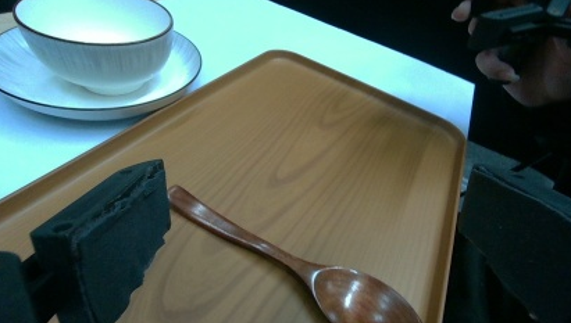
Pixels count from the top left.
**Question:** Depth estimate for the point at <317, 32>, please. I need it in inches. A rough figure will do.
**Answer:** The depth of the point at <317, 32> is 20 in.

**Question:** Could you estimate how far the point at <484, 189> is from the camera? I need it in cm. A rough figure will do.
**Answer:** In camera coordinates, the point at <484, 189> has a depth of 8 cm.

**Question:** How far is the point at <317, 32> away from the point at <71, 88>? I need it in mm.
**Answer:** The point at <317, 32> and the point at <71, 88> are 379 mm apart.

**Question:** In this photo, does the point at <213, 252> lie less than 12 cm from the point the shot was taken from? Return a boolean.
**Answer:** False

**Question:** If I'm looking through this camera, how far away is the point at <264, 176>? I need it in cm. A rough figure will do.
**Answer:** Along the camera's viewing axis, the point at <264, 176> is 25 cm out.

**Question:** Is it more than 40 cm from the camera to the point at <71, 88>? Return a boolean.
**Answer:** False

